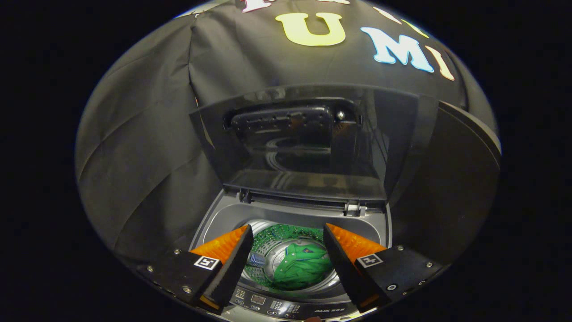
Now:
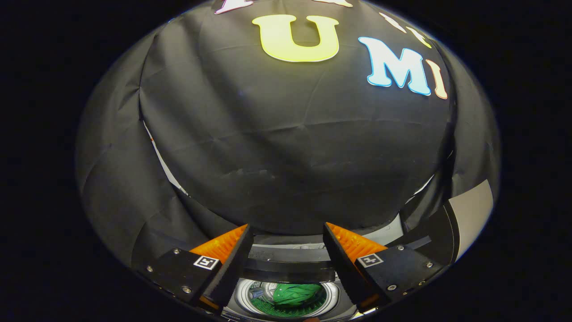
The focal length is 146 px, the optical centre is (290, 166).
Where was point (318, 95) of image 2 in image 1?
[334, 68]
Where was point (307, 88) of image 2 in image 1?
[324, 63]
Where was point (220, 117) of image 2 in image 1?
[256, 83]
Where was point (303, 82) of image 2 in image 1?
[320, 59]
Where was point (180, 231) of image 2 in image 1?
[202, 185]
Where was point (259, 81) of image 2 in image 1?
[286, 58]
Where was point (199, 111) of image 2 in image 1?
[239, 79]
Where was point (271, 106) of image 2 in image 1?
[296, 76]
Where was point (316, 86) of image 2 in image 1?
[331, 62]
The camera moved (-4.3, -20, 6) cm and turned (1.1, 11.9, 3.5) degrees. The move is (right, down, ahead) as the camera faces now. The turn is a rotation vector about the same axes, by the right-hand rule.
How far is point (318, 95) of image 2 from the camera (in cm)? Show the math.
Same point in image 1: (334, 68)
Lens distortion: too large to triangulate
Depth by eye ~ 45.2 cm
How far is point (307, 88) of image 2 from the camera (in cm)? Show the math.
Same point in image 1: (324, 63)
Lens distortion: too large to triangulate
Depth by eye ~ 43.5 cm
